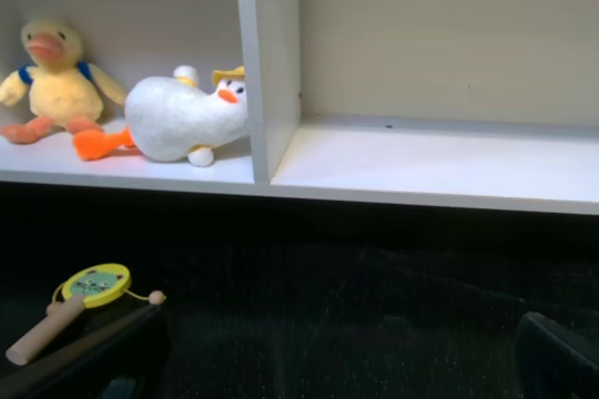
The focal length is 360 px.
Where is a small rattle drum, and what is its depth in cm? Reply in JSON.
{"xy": [95, 287], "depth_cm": 30.3}
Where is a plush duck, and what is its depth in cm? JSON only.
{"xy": [184, 121], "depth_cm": 31.2}
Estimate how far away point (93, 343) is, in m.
0.077
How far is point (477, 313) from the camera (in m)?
0.310
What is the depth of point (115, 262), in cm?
35.6
